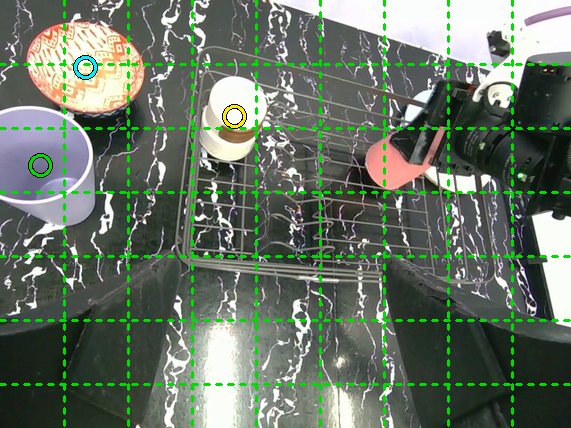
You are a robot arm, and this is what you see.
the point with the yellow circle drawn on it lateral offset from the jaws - left: 58 millimeters
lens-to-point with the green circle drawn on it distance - 361 millimeters
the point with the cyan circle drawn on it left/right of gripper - left
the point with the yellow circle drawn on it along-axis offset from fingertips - 250 millimeters
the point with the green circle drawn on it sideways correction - left: 257 millimeters
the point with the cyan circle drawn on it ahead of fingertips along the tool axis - 339 millimeters
